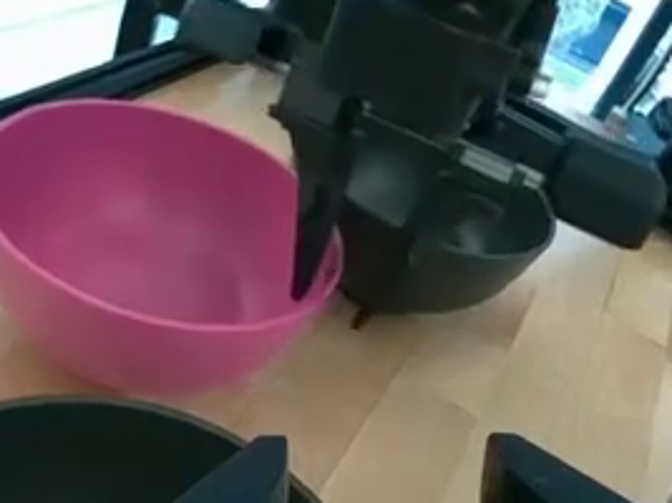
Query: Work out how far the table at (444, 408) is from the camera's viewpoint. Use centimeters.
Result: 41.8
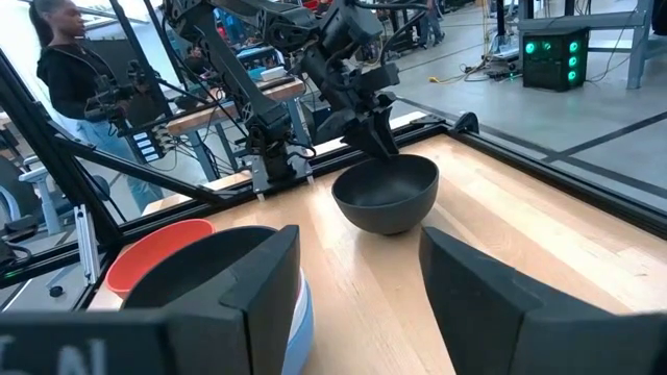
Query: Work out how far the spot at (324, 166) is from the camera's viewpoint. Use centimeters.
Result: 72.0
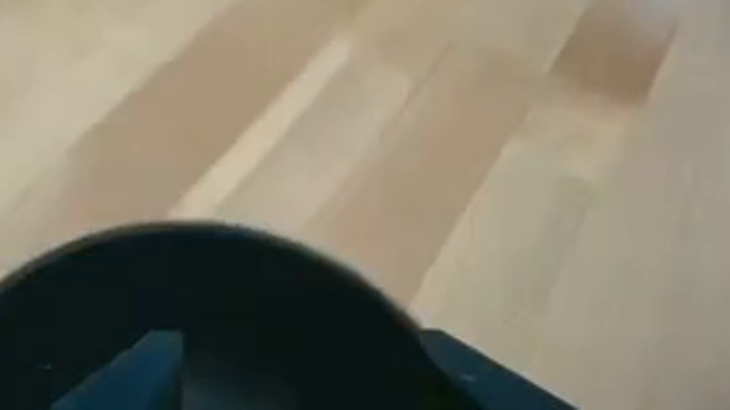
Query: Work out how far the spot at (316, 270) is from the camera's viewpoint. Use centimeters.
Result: 23.8
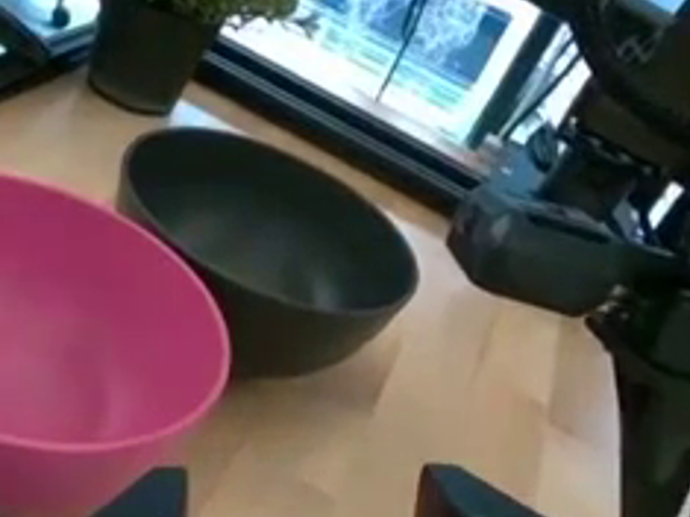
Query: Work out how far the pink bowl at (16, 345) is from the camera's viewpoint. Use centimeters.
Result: 37.3
